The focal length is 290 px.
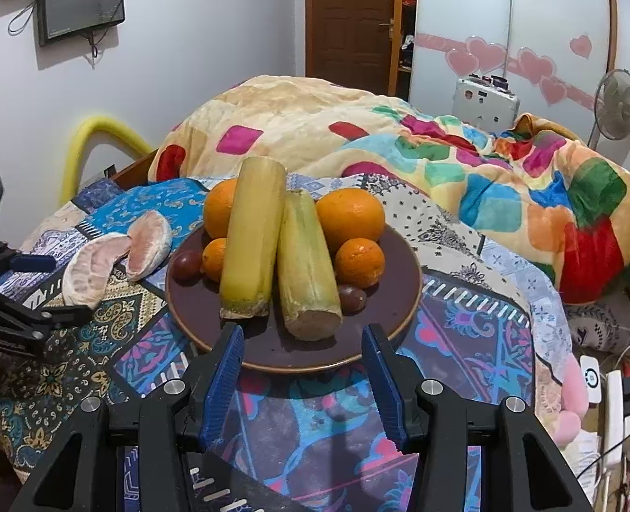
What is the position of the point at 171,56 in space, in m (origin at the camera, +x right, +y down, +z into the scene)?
(-0.745, -1.072, 1.156)

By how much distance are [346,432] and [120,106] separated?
1.493 meters

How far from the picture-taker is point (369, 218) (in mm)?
227

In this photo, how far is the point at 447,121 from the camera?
856 millimetres

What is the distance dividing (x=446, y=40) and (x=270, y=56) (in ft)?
4.518

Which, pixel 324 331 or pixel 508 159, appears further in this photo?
pixel 508 159

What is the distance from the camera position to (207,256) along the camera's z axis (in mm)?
206

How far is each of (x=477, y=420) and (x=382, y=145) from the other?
0.498 m

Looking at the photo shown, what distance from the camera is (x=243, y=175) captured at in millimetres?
195

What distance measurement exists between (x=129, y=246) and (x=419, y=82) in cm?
197.6

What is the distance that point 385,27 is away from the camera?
72.55 inches

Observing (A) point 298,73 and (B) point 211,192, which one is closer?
(B) point 211,192

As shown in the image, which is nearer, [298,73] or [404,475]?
[404,475]

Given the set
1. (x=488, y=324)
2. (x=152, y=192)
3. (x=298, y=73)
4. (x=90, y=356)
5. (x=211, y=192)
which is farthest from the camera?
(x=298, y=73)

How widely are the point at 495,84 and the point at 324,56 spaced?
5.311ft

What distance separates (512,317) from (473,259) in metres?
0.067

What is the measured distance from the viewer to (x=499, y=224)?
409mm

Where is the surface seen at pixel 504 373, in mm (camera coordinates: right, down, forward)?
(135, 81, 163)

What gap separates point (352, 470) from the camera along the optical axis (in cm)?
12.4

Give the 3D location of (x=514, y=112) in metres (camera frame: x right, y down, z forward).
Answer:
(1.065, -0.755, 1.147)

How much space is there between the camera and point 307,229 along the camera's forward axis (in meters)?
0.195

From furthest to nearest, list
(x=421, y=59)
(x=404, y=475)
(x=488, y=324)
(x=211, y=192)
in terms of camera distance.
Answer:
1. (x=421, y=59)
2. (x=211, y=192)
3. (x=488, y=324)
4. (x=404, y=475)

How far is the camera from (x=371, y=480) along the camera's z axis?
119 mm
